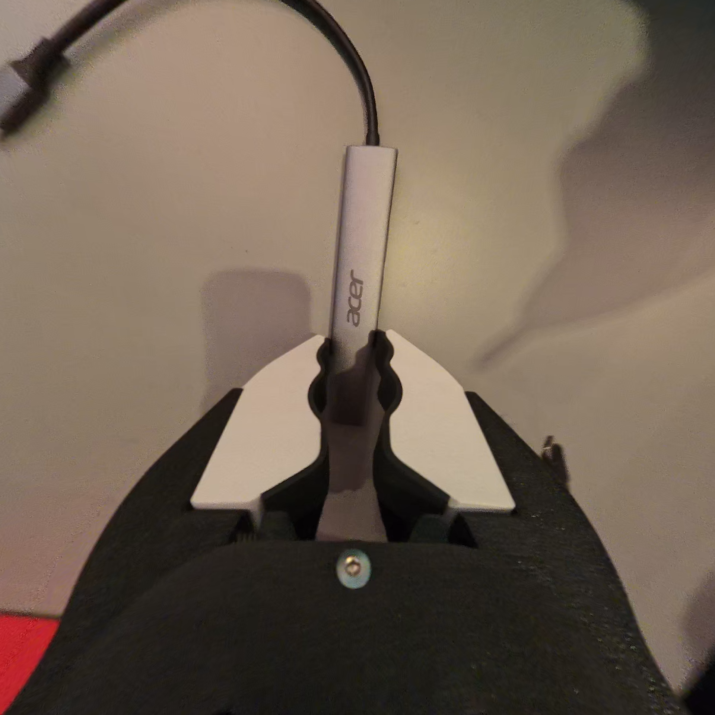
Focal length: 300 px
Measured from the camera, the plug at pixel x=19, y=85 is 11.0 cm away.
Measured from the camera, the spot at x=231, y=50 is 11.7 cm away.
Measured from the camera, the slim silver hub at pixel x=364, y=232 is 13.0 cm away.
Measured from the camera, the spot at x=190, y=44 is 11.6 cm away.
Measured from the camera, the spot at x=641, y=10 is 12.3 cm away.
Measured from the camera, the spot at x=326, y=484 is 7.6 cm away.
